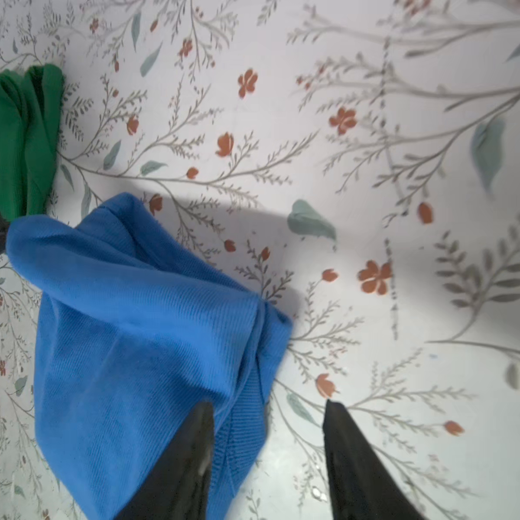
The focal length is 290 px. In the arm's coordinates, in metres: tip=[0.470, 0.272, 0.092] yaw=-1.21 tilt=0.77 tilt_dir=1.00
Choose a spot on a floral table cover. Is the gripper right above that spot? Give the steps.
Floral table cover: pixel (423, 165)
Spot straight below the gripper: (331, 368)
Gap right in the image ≈ 0.049 m
Gap up in the image ≈ 0.094 m
Image right, in the arm's axes = (cos(yaw), sin(yaw)) = (cos(-1.21), sin(-1.21)) = (0.353, -0.936)
Image up, in the arm's axes = (-sin(yaw), cos(yaw)) = (0.936, 0.353)
Move = gap right * image right + gap up * image up = 0.049 * (0.353, -0.936) + 0.094 * (0.936, 0.353) = (0.105, -0.013) m
Goal = tip + move = (0.470, 0.272) + (0.105, -0.013) = (0.575, 0.259) m
Length of the move = sqrt(0.105^2 + (-0.013)^2) = 0.106 m
Lined up (within 0.02 m)? 0.106 >= 0.02, so no
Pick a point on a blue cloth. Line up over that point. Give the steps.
Blue cloth: pixel (157, 336)
Spot straight below the gripper: (331, 368)
Gap right in the image ≈ -0.087 m
Gap up in the image ≈ 0.015 m
Image right, in the arm's axes = (cos(yaw), sin(yaw)) = (cos(-1.21), sin(-1.21)) = (0.353, -0.936)
Image up, in the arm's axes = (-sin(yaw), cos(yaw)) = (0.936, 0.353)
Move = gap right * image right + gap up * image up = -0.087 * (0.353, -0.936) + 0.015 * (0.936, 0.353) = (-0.017, 0.087) m
Goal = tip + move = (0.470, 0.272) + (-0.017, 0.087) = (0.453, 0.359) m
Length of the move = sqrt((-0.017)^2 + 0.087^2) = 0.089 m
Lined up to begin with (within 0.02 m)? 0.089 >= 0.02, so no
